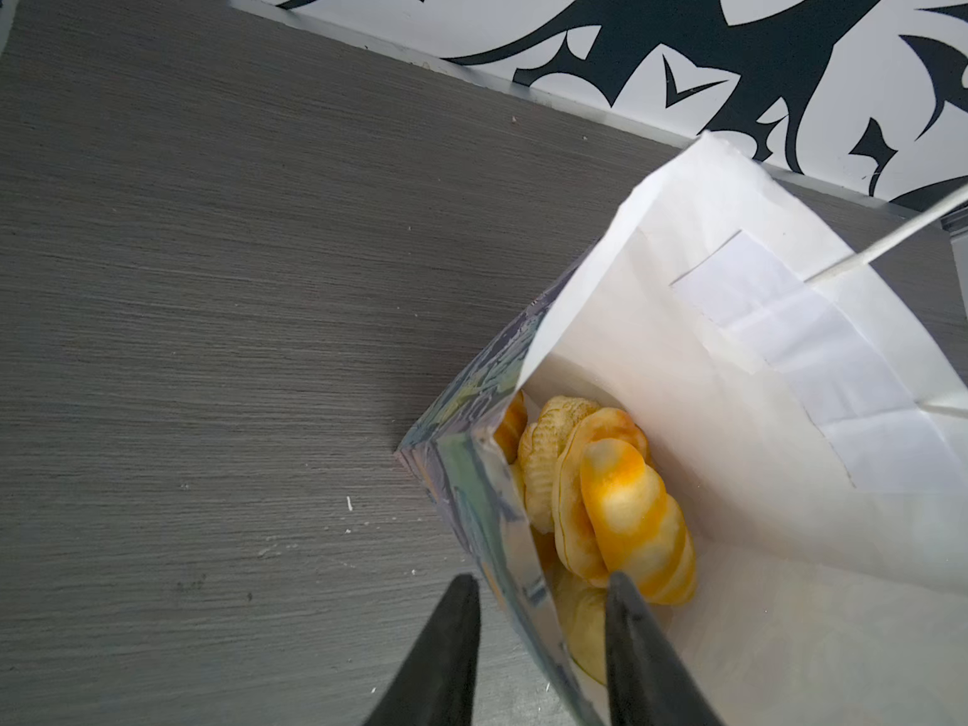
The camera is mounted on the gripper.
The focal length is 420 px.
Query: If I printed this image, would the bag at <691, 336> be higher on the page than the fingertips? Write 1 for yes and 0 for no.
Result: 1
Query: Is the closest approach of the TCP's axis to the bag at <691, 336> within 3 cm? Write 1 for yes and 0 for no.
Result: 0
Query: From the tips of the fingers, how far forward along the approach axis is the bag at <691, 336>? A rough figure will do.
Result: approx. 10 cm
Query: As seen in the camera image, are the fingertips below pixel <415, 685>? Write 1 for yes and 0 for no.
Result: 0
